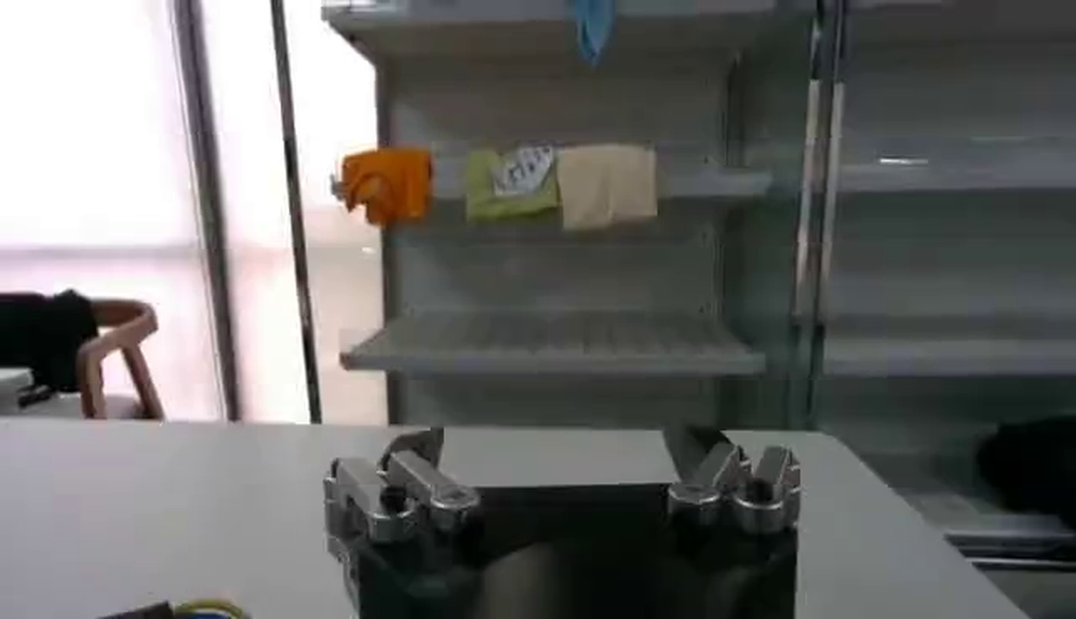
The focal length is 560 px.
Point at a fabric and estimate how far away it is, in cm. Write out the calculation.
Position in the image: (607, 172)
Edge pixels: (561, 188), (655, 184)
Size in pixels = √((655 − 561)² + (188 − 184)²) = 94 px
Real size ≈ 18.4 cm
Distance = focal length × real size / size in pixels = 560 × 18.4 / 94 = 109.6 cm
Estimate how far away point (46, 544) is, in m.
0.435
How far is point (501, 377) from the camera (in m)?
1.543
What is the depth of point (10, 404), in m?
0.903
